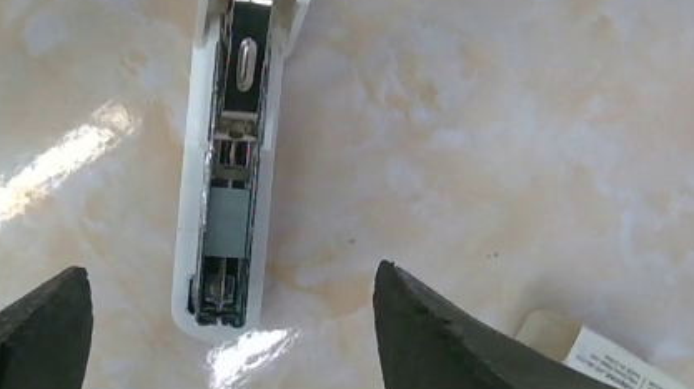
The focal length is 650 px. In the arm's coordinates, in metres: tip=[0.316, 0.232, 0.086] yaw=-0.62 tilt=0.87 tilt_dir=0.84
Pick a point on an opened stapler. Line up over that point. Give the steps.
Opened stapler: at (243, 107)
Going straight down, the gripper lands at: (217, 260)
Offset right in the picture ≈ 0.007 m
Offset up in the picture ≈ 0.044 m
Picture right, in the arm's axes = (cos(yaw), sin(yaw)) = (cos(-0.62), sin(-0.62)) = (0.814, -0.581)
Picture up, in the arm's axes = (-sin(yaw), cos(yaw)) = (0.581, 0.814)
Move = offset right × picture right + offset up × picture up = 0.007 × (0.814, -0.581) + 0.044 × (0.581, 0.814) = (0.031, 0.032) m
New position = tip + move = (0.316, 0.232) + (0.031, 0.032) = (0.347, 0.264) m
Distance to move = √(0.031² + 0.032²) = 0.045 m
Lined up to begin with (within 0.02 m)? 0.045 ≥ 0.02, so no
